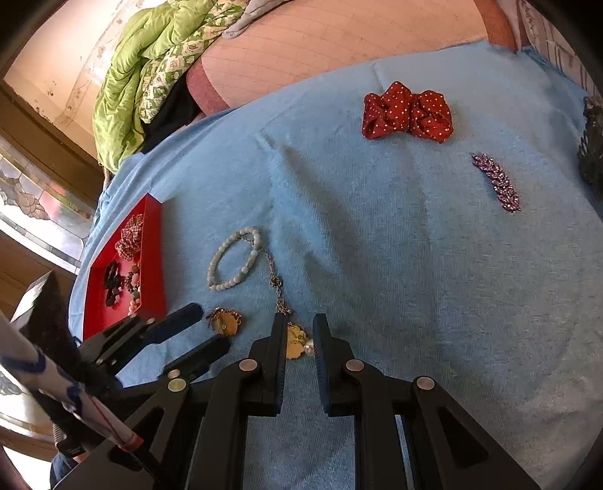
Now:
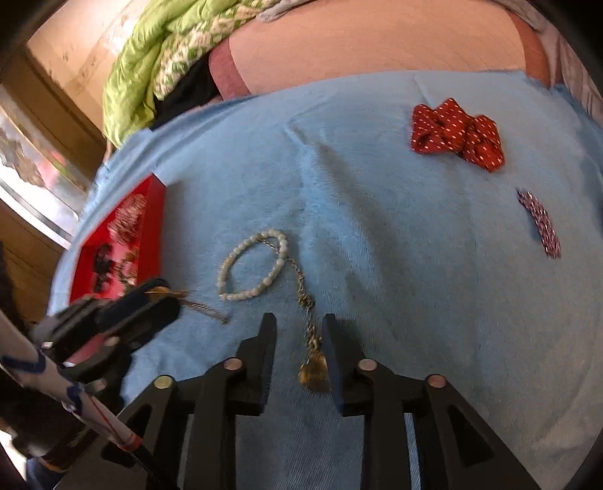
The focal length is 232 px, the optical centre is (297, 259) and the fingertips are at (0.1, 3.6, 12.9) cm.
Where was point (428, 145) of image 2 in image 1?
[375, 130]
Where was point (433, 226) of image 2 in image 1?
[386, 204]
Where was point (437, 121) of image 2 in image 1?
[383, 106]
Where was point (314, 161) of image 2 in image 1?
[279, 163]
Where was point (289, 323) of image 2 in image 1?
[263, 302]
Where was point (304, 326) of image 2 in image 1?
[275, 302]
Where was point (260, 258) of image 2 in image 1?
[240, 252]
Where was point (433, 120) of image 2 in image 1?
[379, 106]
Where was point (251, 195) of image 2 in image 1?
[230, 201]
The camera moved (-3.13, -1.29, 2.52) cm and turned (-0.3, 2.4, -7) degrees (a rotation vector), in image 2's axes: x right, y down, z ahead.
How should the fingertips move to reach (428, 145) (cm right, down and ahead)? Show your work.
In image 1: (375, 130)
Lens distortion: too large to triangulate
Estimated depth ≈ 15.2 cm
Right of the camera ≈ 10.8 cm
Down from the camera ≈ -9.4 cm
From the fingertips = (right, down, depth) − fingertips = (10.8, -9.4, 15.2) − (0.1, 3.6, 12.9) = (10.7, -13.0, 2.3) cm
Between the fingers? no
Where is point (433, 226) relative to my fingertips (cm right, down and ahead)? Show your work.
In image 1: (386, 204)
Lens distortion: too large to triangulate
Estimated depth ≈ 13.9 cm
Right of the camera ≈ 9.4 cm
Down from the camera ≈ -2.3 cm
From the fingertips = (right, down, depth) − fingertips = (9.4, -2.3, 13.9) − (0.1, 3.6, 12.9) = (9.3, -5.9, 1.0) cm
Between the fingers? no
